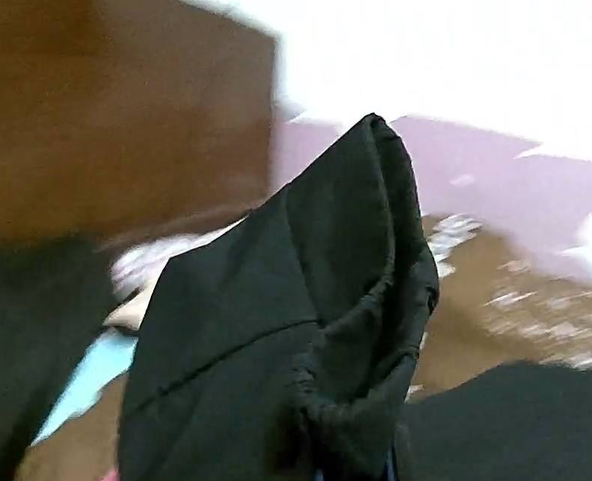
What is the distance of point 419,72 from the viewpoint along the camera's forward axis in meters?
1.135

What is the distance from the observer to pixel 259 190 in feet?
3.899

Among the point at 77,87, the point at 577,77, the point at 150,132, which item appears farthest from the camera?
the point at 577,77

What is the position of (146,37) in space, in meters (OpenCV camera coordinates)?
(-0.261, -0.357, 0.712)

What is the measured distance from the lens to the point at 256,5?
1.017m

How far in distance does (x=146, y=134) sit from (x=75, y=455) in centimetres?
59.8

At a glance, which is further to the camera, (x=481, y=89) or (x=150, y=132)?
(x=481, y=89)

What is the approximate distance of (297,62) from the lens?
1.275 meters

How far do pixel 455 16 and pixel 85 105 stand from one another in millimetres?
922

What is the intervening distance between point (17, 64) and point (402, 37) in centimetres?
95.2

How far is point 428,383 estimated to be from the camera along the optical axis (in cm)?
43.3

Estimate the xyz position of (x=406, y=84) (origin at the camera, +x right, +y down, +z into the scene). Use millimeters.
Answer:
(281, -428, 1157)

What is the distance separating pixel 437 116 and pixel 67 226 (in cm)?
91.8

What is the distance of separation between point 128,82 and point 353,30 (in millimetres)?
718

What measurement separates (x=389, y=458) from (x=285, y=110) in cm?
128.7

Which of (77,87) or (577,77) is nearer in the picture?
(77,87)

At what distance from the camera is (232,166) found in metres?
1.050

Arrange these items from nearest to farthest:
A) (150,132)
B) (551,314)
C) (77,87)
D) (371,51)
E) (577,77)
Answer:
(77,87)
(551,314)
(150,132)
(577,77)
(371,51)

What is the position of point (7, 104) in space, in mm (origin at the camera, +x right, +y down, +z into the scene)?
(-384, -195, 506)

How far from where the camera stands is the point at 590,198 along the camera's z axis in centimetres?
99.2

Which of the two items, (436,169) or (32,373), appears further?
(436,169)

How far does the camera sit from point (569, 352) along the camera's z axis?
501 mm

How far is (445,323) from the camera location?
58.1 centimetres
